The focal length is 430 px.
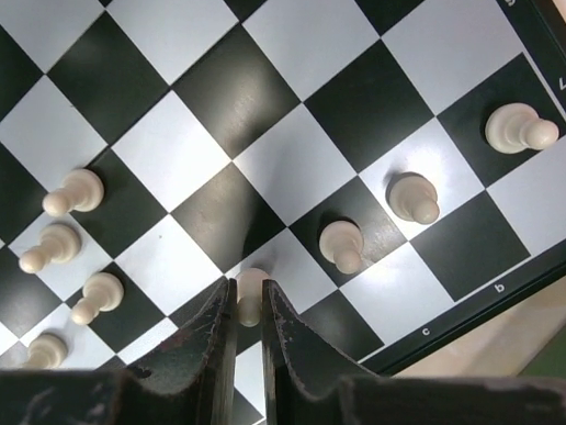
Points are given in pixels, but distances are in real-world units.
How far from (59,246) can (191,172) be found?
58 mm

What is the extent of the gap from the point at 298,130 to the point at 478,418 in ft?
0.41

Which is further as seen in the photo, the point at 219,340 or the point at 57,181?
the point at 57,181

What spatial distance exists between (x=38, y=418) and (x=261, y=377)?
0.522ft

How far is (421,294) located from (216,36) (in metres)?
0.12

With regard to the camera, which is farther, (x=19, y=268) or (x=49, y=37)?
(x=19, y=268)

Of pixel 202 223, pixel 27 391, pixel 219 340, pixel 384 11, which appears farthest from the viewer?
pixel 202 223

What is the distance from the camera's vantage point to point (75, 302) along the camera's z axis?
0.17m

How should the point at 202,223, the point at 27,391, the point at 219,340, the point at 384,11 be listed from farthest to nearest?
the point at 202,223 > the point at 384,11 > the point at 219,340 > the point at 27,391

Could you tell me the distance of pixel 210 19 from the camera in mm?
140

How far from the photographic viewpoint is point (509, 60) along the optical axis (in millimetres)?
141

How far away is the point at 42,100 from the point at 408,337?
16.4 centimetres

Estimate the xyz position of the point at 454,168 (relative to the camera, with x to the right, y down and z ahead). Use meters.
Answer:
(0.059, -0.015, 0.151)

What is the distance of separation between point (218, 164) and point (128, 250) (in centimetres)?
5.1

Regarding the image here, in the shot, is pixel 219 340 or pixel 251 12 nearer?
pixel 219 340

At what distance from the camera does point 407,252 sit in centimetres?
16.0

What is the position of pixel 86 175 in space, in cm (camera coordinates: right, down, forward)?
(-7.1, -1.4, 15.3)

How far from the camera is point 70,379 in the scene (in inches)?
1.28

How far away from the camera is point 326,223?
0.520ft

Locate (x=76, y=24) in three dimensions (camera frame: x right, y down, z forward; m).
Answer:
(-0.069, -0.063, 0.142)

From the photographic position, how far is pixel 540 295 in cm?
18.1

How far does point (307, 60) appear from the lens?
143mm

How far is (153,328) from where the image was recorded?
175 millimetres
